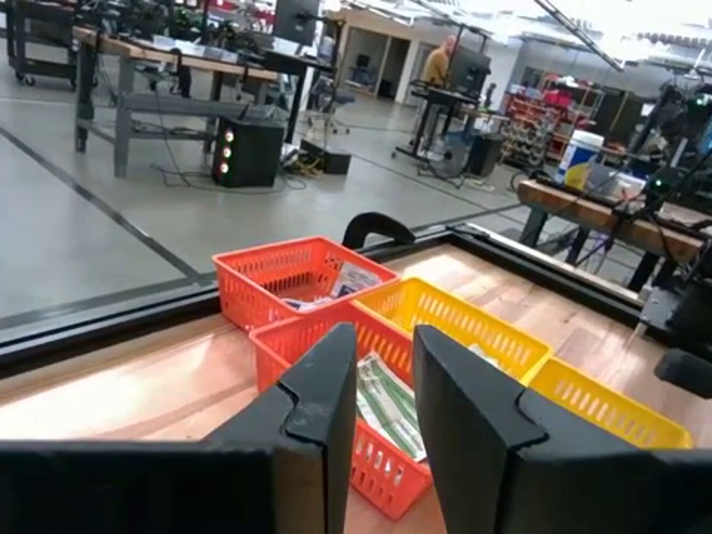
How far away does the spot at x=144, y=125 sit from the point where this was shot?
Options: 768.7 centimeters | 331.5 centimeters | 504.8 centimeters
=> 331.5 centimeters
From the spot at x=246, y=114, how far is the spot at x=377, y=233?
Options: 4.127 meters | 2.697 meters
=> 2.697 meters
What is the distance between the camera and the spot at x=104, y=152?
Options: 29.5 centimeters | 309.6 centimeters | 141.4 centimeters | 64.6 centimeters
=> 309.6 centimeters
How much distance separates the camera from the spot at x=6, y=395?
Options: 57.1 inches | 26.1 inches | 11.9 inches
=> 11.9 inches
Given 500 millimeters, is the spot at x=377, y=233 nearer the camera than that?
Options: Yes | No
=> No
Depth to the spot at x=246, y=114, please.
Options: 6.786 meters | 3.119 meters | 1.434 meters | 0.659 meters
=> 3.119 meters
